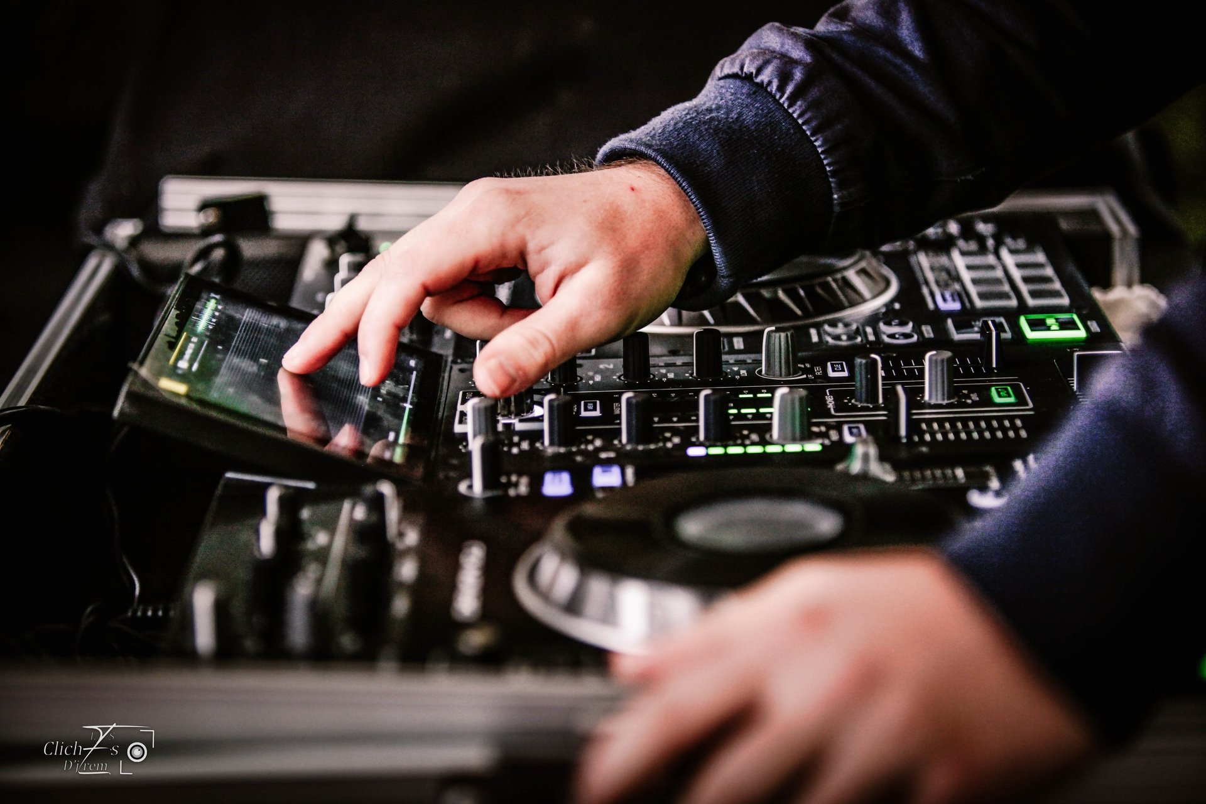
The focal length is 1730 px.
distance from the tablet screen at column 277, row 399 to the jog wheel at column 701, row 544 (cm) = 22.6
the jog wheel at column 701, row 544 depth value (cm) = 60.8
